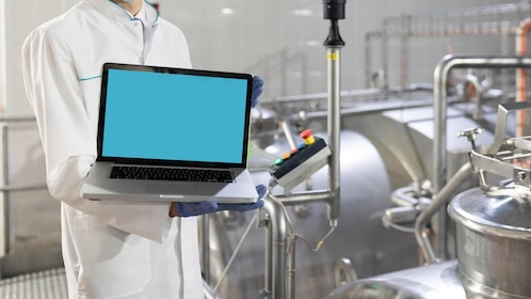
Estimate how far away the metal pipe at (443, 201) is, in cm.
175.6
